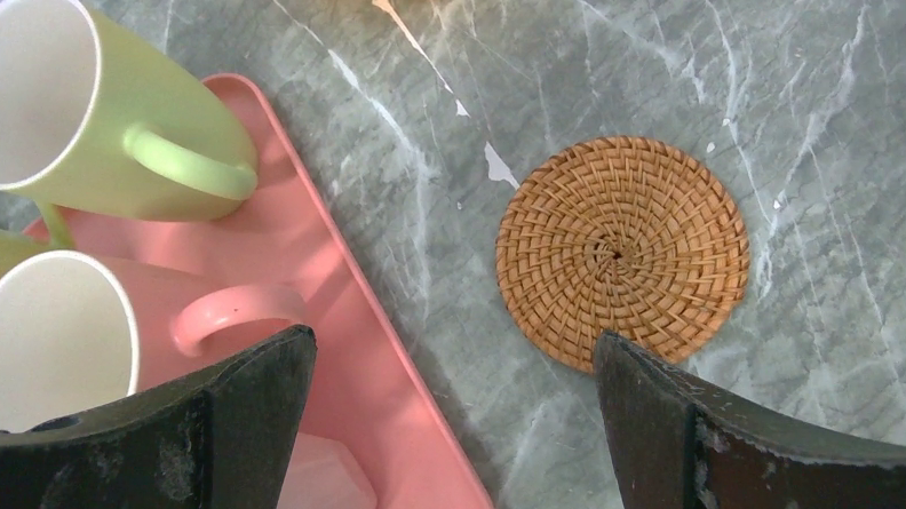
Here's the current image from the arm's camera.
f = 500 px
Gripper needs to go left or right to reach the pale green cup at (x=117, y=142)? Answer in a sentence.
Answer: Relative to my fingers, the pale green cup at (x=117, y=142) is on my left.
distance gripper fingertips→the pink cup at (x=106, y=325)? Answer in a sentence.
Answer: From the fingertips, the distance to the pink cup at (x=106, y=325) comes to 0.150 m.
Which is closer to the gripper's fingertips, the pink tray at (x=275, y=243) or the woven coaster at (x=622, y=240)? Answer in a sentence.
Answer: For the pink tray at (x=275, y=243) versus the woven coaster at (x=622, y=240), the item nearer the tool tip is the woven coaster.
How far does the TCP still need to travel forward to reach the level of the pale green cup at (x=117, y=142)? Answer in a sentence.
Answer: In the pointing direction, the distance still to close between the jaws and the pale green cup at (x=117, y=142) is 0.076 m.
